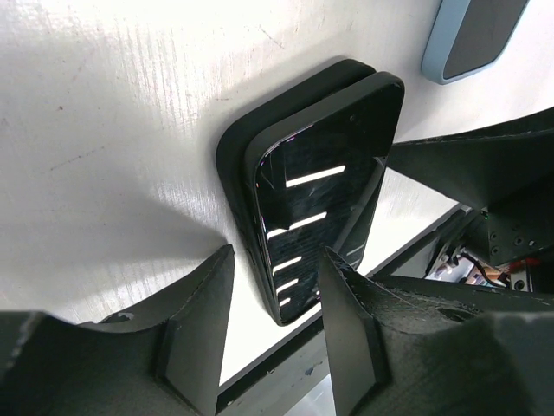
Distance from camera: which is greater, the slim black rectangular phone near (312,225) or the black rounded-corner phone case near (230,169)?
The slim black rectangular phone.
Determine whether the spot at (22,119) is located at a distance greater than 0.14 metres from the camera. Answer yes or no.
No.
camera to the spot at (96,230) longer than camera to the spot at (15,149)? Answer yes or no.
Yes.
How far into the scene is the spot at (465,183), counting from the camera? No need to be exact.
About 0.19 metres.
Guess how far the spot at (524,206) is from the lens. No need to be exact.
About 0.18 metres.
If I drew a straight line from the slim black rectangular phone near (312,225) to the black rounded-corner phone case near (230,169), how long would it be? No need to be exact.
About 0.05 metres.
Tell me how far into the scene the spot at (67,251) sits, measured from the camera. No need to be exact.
About 0.10 metres.
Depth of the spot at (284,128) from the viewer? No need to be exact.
About 0.11 metres.
